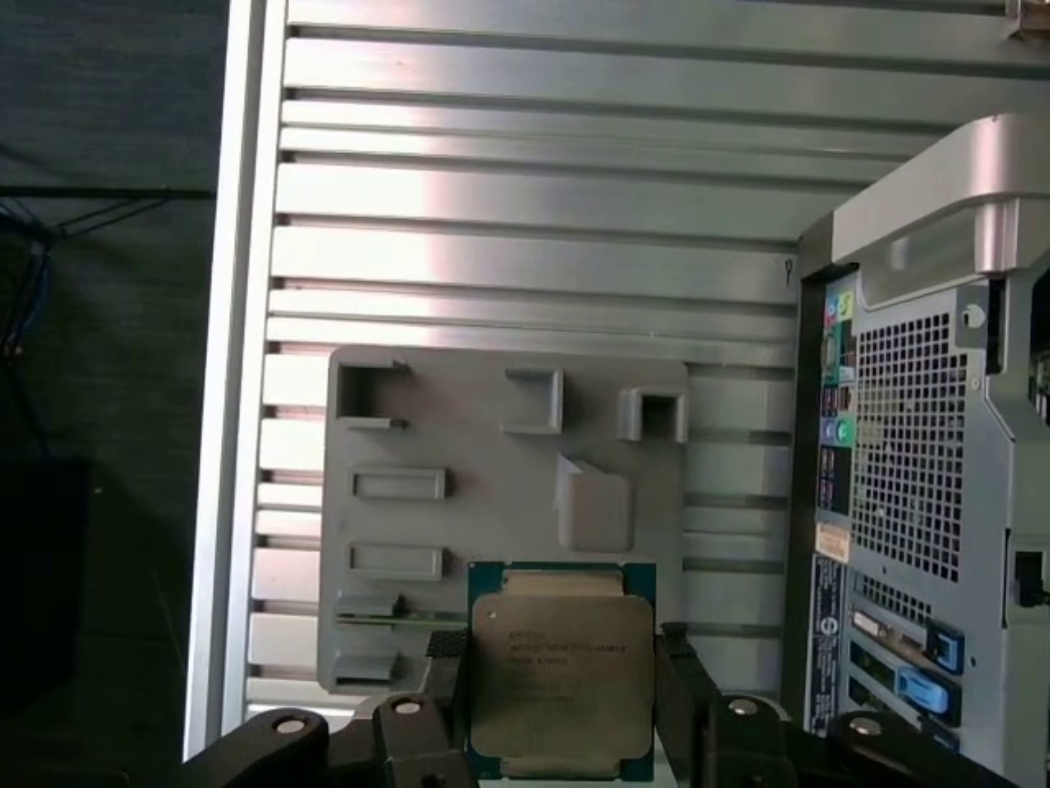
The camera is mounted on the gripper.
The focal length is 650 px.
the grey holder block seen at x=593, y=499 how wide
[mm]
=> 31 millimeters or so.
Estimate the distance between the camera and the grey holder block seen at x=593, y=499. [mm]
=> 254 millimeters, roughly.
